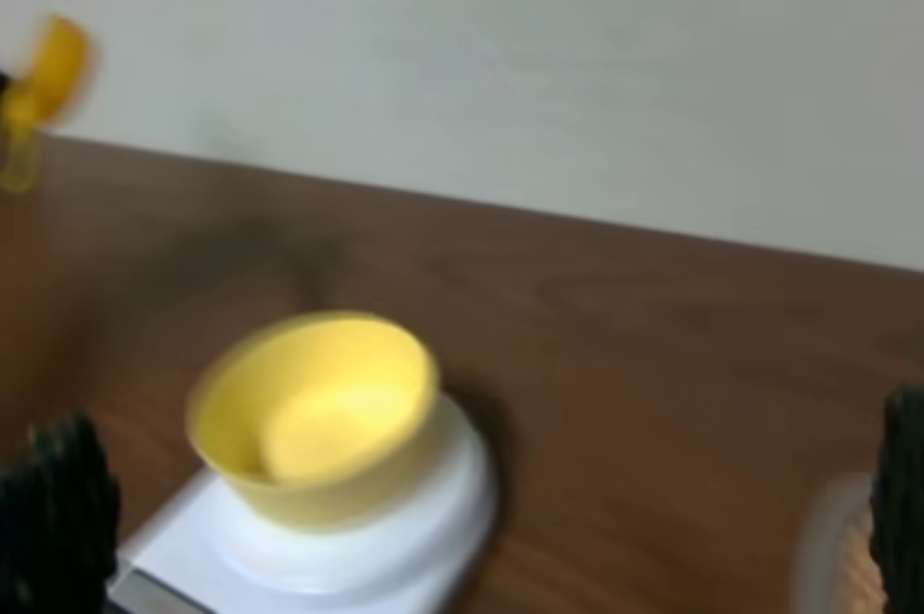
The real-world width of the bowl at pixel (310, 407) is close to 5 in.
The actual distance between the scale at pixel (228, 579) and the bowl at pixel (310, 407) is close to 4 in.
